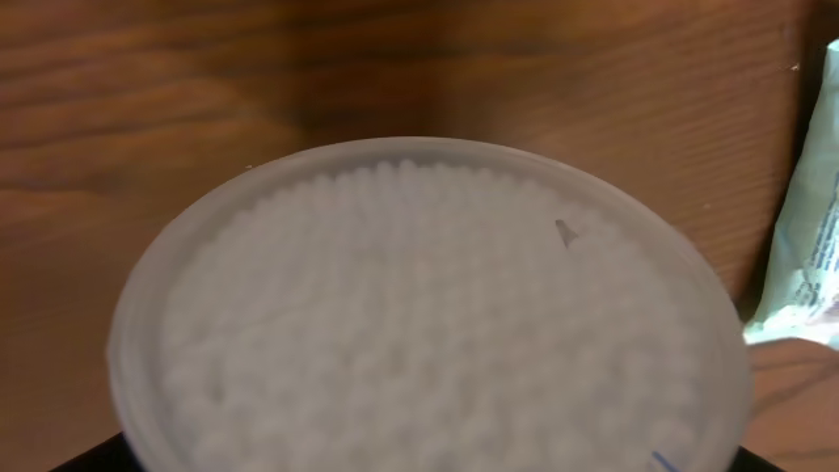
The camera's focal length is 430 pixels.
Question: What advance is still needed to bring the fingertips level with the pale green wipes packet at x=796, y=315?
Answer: Something like 0.071 metres.

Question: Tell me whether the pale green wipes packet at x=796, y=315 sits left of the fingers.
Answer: no

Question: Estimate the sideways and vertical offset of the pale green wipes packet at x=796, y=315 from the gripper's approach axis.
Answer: Go 0.154 metres to the right and 0.033 metres down.

